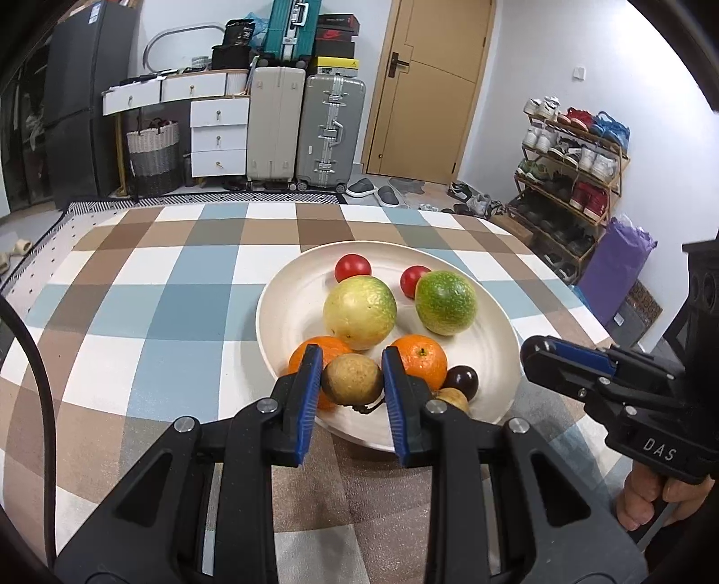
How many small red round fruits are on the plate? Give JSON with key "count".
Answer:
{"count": 2}
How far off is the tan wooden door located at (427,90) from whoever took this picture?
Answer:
~77.3 inches
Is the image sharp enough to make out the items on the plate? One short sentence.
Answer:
Yes, the items on the plate are clear and easy to make out.
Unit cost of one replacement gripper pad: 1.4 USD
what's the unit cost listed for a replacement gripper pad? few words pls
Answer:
1.4 USD each
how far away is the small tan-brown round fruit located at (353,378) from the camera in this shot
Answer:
~4.1 inches
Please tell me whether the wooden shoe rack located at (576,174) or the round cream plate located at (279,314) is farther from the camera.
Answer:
the wooden shoe rack
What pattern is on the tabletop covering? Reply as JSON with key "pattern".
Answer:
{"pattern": "checkered"}
